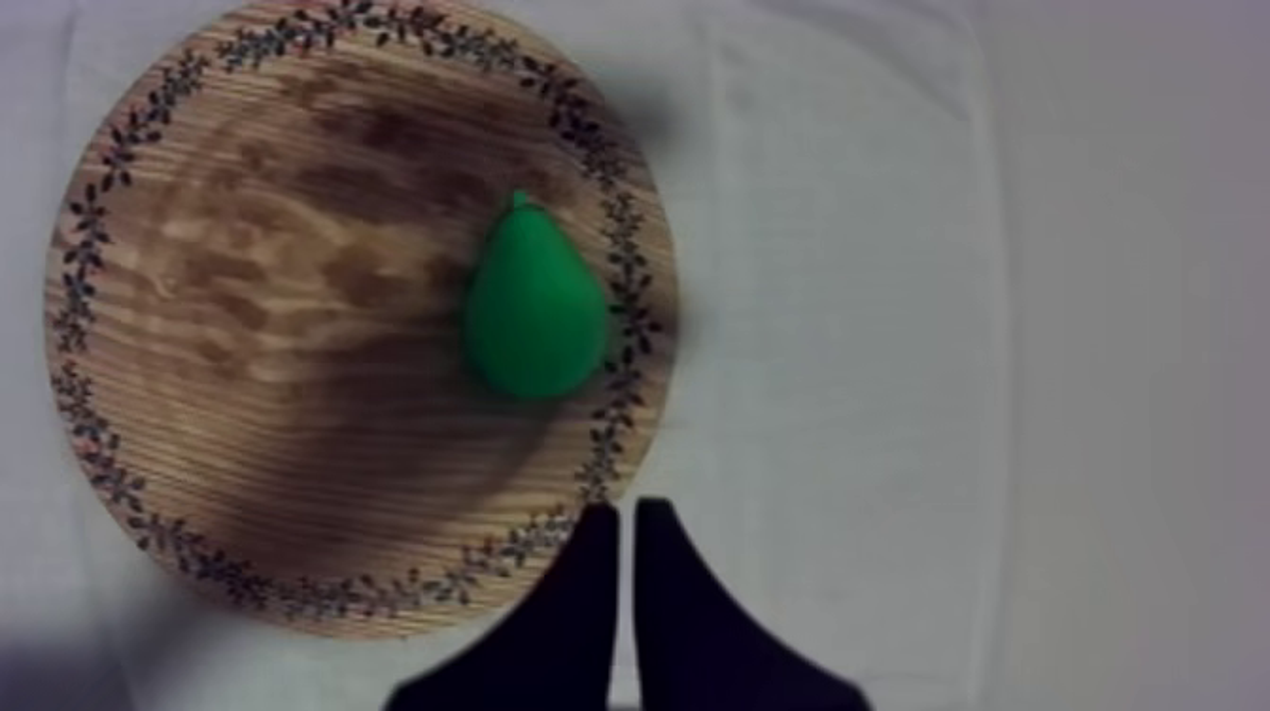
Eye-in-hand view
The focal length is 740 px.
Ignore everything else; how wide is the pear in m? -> about 0.059 m
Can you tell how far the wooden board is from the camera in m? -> about 0.312 m
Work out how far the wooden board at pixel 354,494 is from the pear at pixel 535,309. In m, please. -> about 0.123 m
